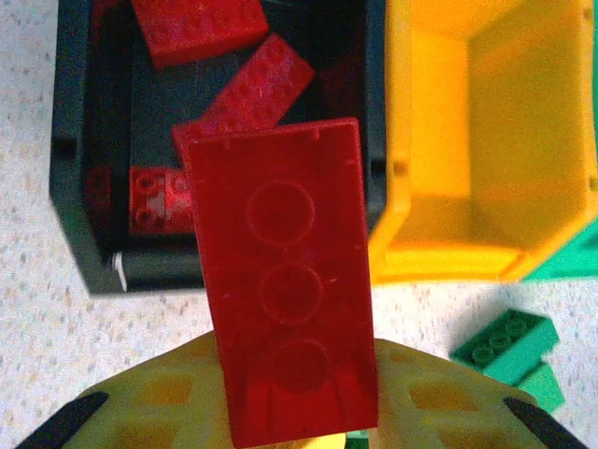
farther of the surface at x=479, y=226 and the surface at x=263, y=387: The surface at x=479, y=226
the black bin near x=70, y=187 depth value: 0.12 m
depth to the surface at x=313, y=312: 0.07 m
the surface at x=171, y=270 camera range: 0.16 m
larger camera distance the surface at x=426, y=385 or the surface at x=413, y=85: The surface at x=413, y=85
sensor-to-surface at x=32, y=68 distance: 0.18 m
